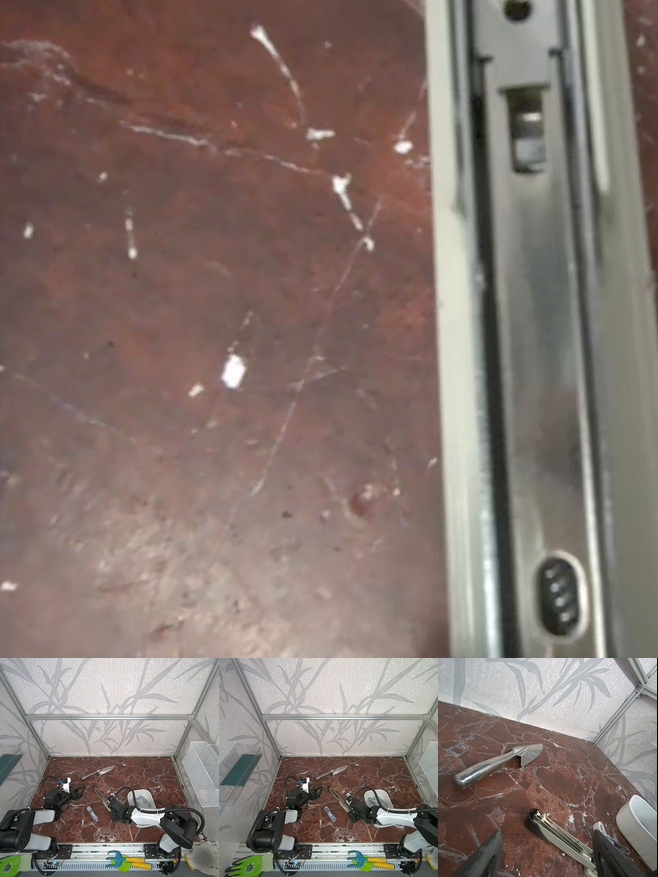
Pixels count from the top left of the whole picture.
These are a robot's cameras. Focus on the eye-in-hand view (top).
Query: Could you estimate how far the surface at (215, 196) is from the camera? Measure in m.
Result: 0.135m
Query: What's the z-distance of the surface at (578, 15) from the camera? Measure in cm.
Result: 9.0cm
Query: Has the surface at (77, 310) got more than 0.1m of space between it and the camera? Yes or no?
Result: yes
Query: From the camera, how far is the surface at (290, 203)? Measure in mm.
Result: 130mm
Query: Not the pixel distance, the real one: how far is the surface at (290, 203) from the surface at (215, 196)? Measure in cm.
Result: 1.3cm
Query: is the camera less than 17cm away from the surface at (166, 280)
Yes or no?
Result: yes
